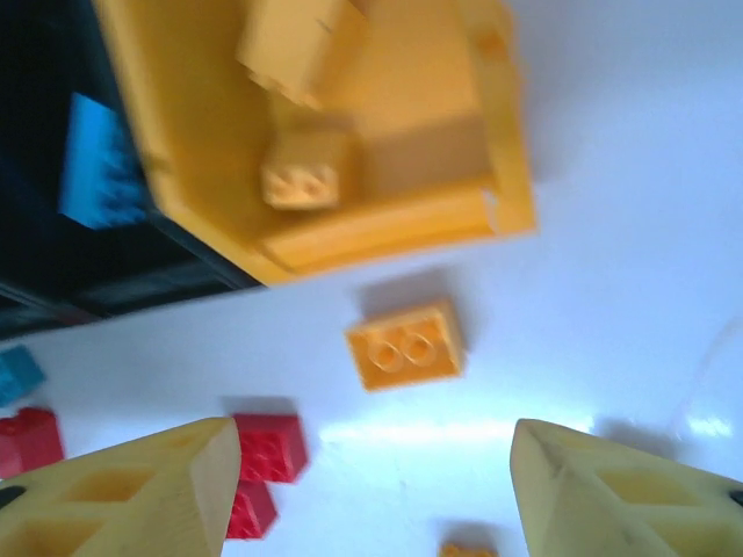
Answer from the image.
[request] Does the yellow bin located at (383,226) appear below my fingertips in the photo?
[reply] nope
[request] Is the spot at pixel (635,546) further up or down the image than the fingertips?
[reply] down
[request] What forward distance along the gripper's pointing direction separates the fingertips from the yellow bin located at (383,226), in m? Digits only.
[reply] 0.097
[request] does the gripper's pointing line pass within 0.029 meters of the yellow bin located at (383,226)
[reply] yep
